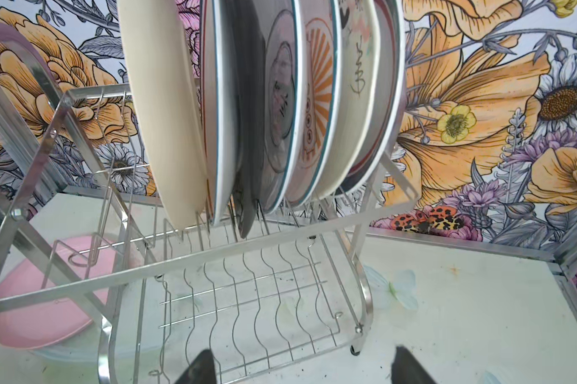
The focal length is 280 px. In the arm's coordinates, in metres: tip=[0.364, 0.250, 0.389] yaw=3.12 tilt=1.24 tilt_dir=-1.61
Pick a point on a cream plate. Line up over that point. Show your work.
Cream plate: at (160, 100)
Spot straight below the gripper: below the picture
Gap right in the picture ≈ -0.088 m
Gap up in the picture ≈ 0.141 m
Picture right, in the arm's axes = (cos(yaw), sin(yaw)) = (cos(3.12), sin(3.12)) = (-1.000, 0.022)
Picture up, in the arm's axes = (-sin(yaw), cos(yaw)) = (-0.022, -1.000)
Move = gap right × picture right + gap up × picture up = -0.088 × (-1.000, 0.022) + 0.141 × (-0.022, -1.000) = (0.085, -0.143) m
Target = tip + move = (0.364, 0.250) + (0.085, -0.143) = (0.449, 0.107) m
Length of the move = √(0.085² + (-0.143)²) = 0.166 m
Lined up to begin with (within 0.02 m)? 0.166 ≥ 0.02, so no
